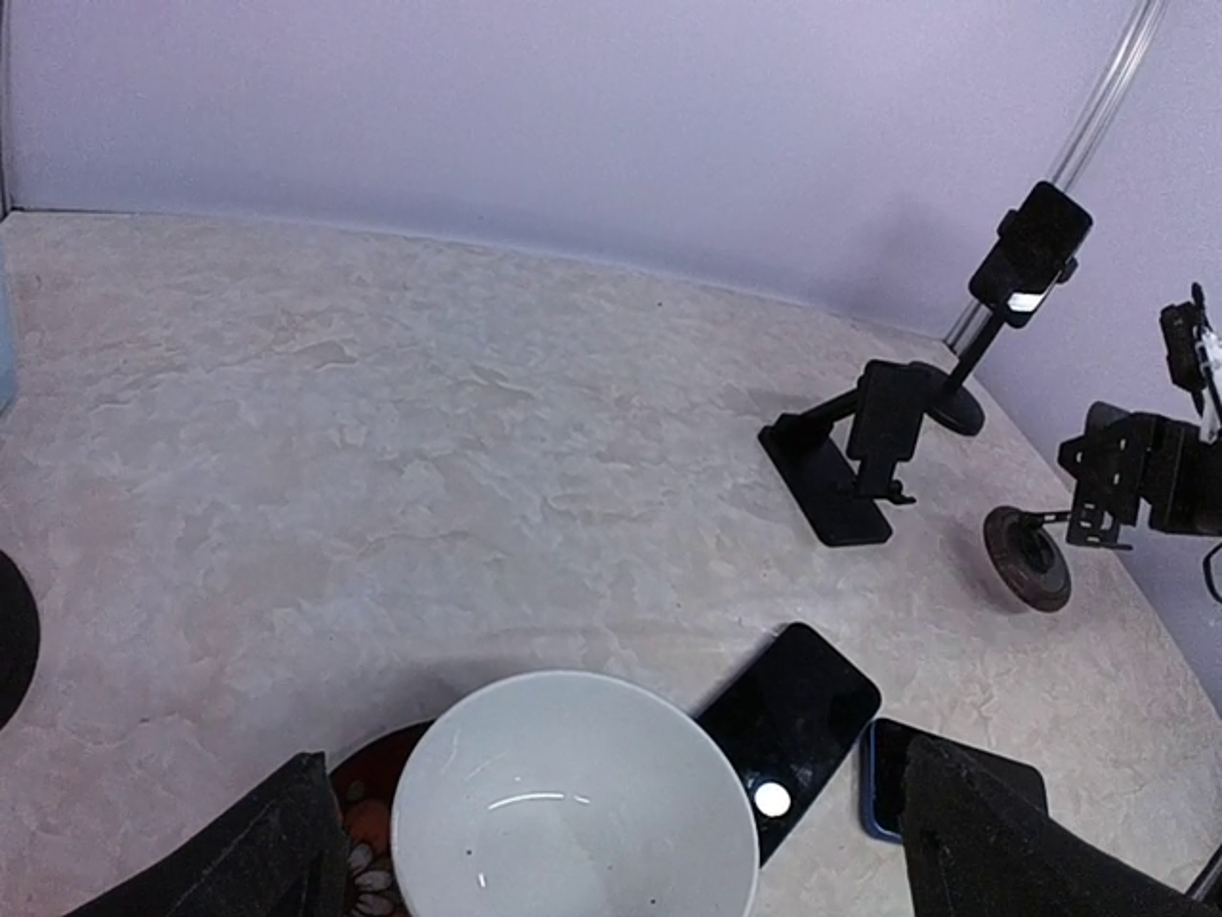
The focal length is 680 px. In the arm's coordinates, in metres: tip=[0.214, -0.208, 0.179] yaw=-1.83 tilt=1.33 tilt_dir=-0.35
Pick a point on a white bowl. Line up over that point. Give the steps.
White bowl: pixel (562, 793)
Where the gripper would land: below the image
Offset right in the image ≈ 0.030 m
Offset up in the image ≈ 0.055 m
Image right, in the arm's axes = (cos(yaw), sin(yaw)) = (cos(-1.83), sin(-1.83)) = (-0.256, -0.967)
Image up, in the arm's axes = (-sin(yaw), cos(yaw)) = (0.967, -0.256)
Move = offset right · image right + offset up · image up = 0.030 · (-0.256, -0.967) + 0.055 · (0.967, -0.256) = (0.046, -0.043) m
Goal = tip + move = (0.214, -0.208) + (0.046, -0.043) = (0.260, -0.251) m
Distance to move = √(0.046² + (-0.043)²) = 0.063 m
Already lined up (within 0.02 m)? 0.063 ≥ 0.02, so no
